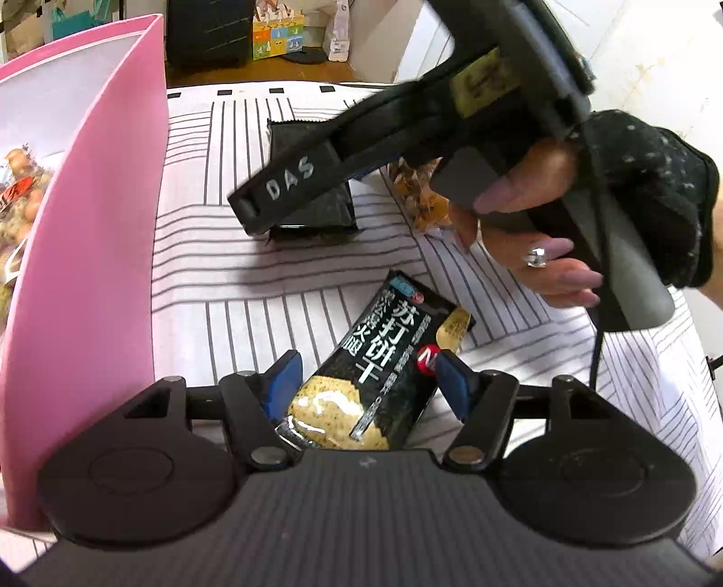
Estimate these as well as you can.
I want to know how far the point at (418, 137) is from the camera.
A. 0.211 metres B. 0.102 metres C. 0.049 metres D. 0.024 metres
B

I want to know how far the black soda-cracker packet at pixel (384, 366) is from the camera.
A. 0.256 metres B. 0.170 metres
B

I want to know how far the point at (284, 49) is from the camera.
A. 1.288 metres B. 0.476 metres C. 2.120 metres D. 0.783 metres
A

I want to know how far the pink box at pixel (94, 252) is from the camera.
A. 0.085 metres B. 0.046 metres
A

